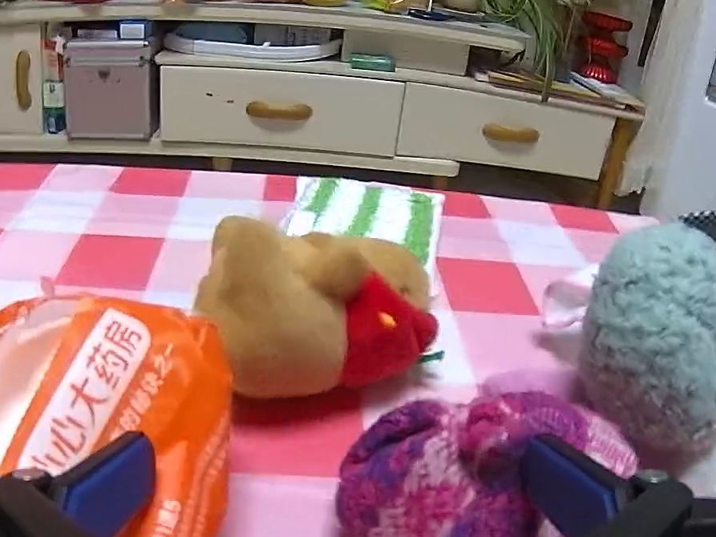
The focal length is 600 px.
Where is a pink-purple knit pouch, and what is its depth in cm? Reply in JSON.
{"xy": [458, 490], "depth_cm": 14.3}
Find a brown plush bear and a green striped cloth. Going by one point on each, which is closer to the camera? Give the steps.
Brown plush bear: at (313, 307), depth ≈ 19.9 cm
Green striped cloth: at (370, 219), depth ≈ 31.9 cm
Compare the depths: 19.9 < 31.9
Answer: brown plush bear
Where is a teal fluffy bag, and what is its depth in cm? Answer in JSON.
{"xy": [667, 339], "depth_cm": 14.9}
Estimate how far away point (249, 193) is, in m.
0.378
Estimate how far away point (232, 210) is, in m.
0.357
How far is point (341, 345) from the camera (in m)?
0.208
